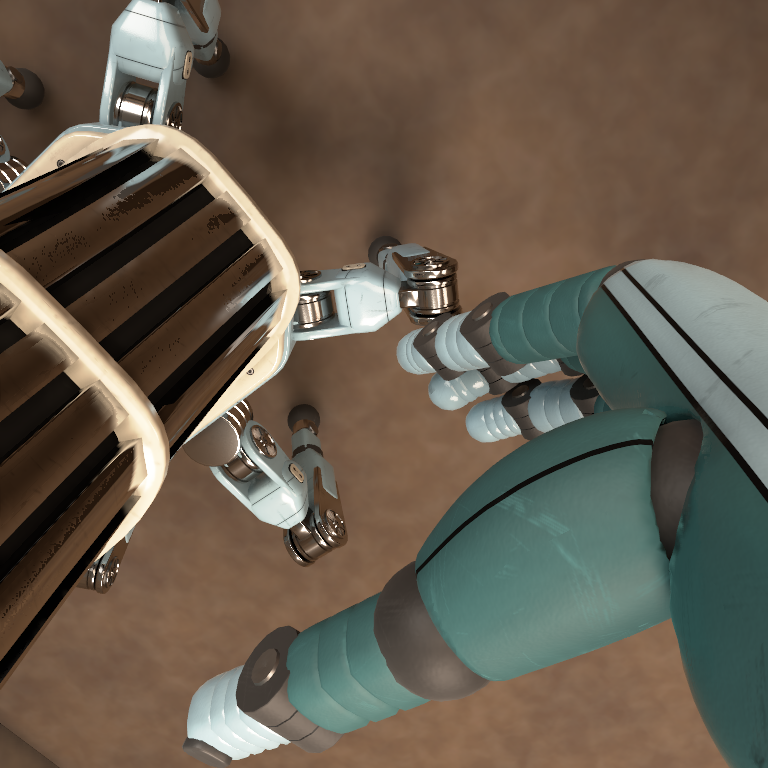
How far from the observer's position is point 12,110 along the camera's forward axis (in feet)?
2.931

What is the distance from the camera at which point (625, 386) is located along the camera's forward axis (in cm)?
9.5

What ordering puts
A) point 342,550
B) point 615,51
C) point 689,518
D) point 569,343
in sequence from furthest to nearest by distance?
point 342,550
point 615,51
point 569,343
point 689,518

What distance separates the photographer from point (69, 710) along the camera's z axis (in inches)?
51.10

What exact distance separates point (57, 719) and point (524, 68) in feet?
4.427

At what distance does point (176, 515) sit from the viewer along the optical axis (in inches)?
44.16

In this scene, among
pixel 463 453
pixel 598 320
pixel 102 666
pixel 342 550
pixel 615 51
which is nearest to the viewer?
pixel 598 320

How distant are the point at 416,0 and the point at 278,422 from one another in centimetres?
58.8

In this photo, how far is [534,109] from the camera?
0.868m

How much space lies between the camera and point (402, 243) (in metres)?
0.939

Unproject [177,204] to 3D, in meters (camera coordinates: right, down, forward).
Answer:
(-0.179, -0.156, 0.612)

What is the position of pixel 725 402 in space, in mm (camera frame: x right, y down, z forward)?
(37, 2, 76)

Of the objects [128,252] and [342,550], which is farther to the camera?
[342,550]

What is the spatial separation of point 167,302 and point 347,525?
64.1cm

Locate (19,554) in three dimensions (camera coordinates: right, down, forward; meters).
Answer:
(-0.187, 0.088, 0.361)

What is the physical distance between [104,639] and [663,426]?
1.333 meters

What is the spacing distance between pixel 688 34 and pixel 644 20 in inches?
2.18

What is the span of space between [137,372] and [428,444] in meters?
0.634

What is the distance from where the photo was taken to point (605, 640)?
8.2cm

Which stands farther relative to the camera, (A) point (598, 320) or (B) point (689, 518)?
(A) point (598, 320)

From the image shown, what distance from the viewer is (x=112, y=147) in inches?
23.63

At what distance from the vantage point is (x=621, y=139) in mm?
878

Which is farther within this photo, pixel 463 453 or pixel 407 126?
pixel 463 453
